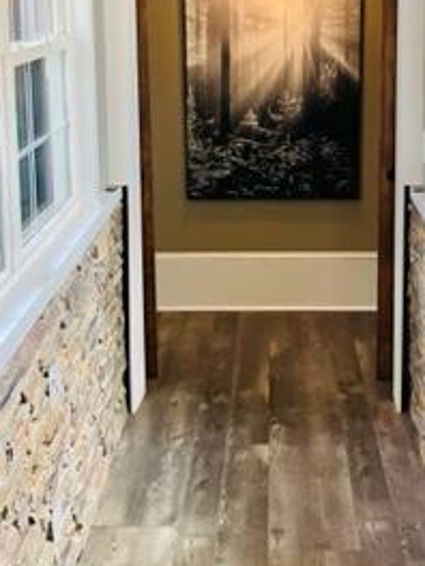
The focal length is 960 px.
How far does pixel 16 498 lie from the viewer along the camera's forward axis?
2.57m

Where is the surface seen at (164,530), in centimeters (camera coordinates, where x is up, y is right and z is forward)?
(-85, -17, 352)

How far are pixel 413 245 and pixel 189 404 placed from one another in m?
1.26

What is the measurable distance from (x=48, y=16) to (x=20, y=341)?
48.3 inches

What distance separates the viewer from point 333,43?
5182mm

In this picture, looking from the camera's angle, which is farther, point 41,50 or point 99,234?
point 99,234

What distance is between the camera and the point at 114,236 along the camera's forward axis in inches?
159

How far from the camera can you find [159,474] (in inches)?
153

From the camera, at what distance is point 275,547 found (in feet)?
11.1

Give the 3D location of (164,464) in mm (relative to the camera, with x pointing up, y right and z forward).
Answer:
(-709, -189, 3970)

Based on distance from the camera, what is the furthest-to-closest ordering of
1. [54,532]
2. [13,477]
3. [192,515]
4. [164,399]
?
[164,399] > [192,515] > [54,532] > [13,477]

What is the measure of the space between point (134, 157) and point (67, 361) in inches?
51.9

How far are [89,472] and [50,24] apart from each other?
1576mm

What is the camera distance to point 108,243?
391 cm

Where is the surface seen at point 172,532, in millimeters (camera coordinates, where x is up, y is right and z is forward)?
(-856, -135, 3500)

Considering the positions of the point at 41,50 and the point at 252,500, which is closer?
the point at 41,50

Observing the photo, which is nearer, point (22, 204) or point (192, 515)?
point (22, 204)

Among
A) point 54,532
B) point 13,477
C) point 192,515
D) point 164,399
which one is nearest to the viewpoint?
point 13,477

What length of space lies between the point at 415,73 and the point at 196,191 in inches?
71.7

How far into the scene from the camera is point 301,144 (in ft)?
17.5

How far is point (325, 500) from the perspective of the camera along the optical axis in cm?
366

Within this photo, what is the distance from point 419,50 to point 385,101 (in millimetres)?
276

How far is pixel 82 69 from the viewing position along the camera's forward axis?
3631 millimetres
